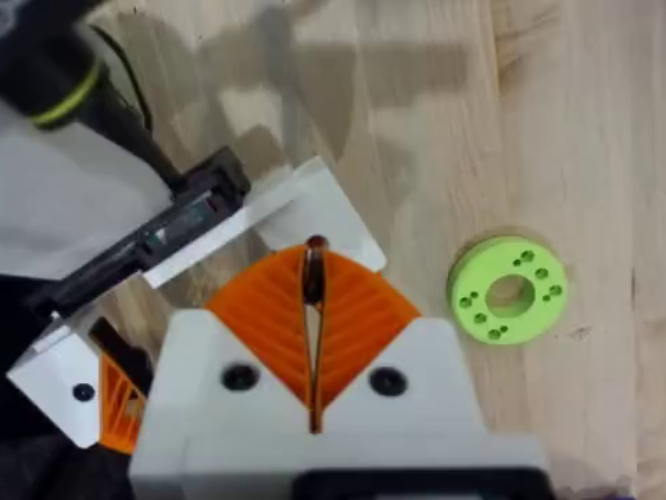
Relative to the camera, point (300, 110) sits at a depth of 36.7 centimetres.
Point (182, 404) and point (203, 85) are 28.4 centimetres apart.
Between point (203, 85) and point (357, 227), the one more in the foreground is point (357, 227).
